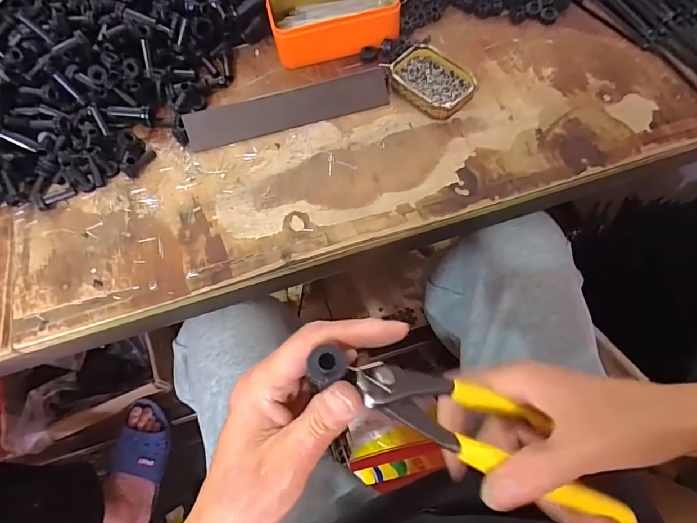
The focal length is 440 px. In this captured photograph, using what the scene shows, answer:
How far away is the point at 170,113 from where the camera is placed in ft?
1.617

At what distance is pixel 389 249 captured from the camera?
1.081 meters

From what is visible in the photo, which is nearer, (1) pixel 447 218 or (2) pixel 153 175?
(1) pixel 447 218

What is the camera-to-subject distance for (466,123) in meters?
0.461

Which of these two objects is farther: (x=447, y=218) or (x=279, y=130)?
(x=279, y=130)

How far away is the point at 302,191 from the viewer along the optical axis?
448 millimetres

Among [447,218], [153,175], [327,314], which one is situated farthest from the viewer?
[327,314]

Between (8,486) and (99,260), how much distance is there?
47.3cm

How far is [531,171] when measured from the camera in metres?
0.429

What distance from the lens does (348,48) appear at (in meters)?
0.499

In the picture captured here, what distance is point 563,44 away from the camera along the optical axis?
1.605ft

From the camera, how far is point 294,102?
0.473 meters

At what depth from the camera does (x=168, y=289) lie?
16.19 inches

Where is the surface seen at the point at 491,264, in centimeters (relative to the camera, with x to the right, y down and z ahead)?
(15.1, 0.3, 46.3)

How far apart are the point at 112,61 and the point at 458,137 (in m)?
0.379

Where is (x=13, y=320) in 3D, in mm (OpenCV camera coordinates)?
(-310, 54, 408)

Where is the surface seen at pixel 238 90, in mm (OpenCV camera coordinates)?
(-126, -196, 505)

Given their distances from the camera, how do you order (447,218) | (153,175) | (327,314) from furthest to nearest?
(327,314) → (153,175) → (447,218)

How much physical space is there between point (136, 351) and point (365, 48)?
76.1 centimetres

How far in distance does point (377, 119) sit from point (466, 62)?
0.122 meters

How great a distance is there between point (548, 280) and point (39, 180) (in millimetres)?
531

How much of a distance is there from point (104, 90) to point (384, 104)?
0.301 m
